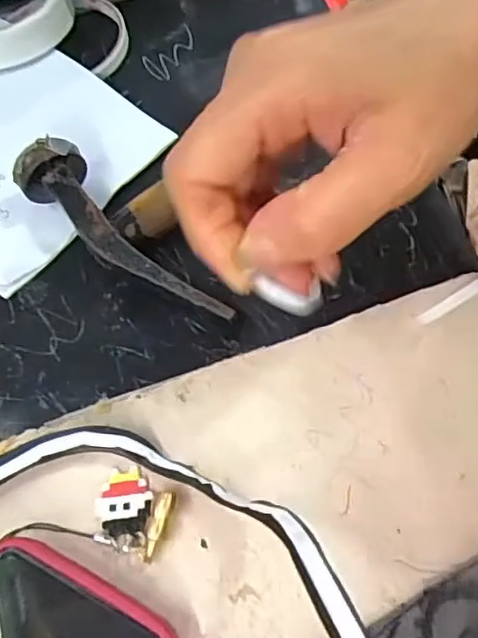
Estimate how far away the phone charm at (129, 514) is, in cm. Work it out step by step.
Opposite edges: (138, 466), (106, 544)
Actual span: about 3.2 cm
Span in pixels = sqrt((138 - 106)^2 + (544 - 466)^2) = 84 px
Focal length: about 610 px
Distance from the camera = focal length * actual span / span in pixels = 610 * 3.2 / 84 = 23.2 cm
